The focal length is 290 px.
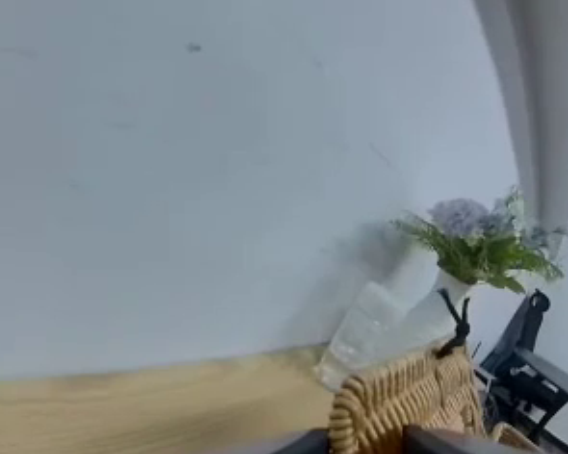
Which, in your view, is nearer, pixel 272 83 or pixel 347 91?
pixel 272 83

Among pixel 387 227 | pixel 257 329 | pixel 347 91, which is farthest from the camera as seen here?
pixel 387 227

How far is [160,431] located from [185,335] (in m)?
0.101

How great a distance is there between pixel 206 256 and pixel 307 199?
4.75 inches

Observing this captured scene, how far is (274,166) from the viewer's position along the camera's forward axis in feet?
0.929

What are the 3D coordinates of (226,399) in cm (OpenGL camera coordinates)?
(-6.8, -17.5, -27.3)

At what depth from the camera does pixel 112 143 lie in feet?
0.663

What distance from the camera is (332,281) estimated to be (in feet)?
1.313

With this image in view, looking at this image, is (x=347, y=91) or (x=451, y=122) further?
(x=451, y=122)

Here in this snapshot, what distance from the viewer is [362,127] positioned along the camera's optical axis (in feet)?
1.064

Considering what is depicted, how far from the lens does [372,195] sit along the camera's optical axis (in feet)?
1.241

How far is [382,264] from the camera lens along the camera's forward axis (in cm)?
46.0

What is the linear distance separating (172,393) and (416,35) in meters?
0.475

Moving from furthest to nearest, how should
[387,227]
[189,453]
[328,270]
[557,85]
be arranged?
[557,85]
[387,227]
[328,270]
[189,453]

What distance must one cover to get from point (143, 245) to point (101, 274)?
0.135 feet

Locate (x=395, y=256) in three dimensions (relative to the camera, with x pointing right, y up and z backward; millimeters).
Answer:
(192, -48, -477)

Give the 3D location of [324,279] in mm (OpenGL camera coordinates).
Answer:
(54, -72, -390)

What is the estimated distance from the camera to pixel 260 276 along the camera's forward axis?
0.323 metres

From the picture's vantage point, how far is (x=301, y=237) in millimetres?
337

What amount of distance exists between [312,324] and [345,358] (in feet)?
0.282

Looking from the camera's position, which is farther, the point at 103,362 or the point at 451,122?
the point at 451,122

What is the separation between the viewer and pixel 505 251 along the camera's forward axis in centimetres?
30.1

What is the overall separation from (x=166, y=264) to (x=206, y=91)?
0.474 ft
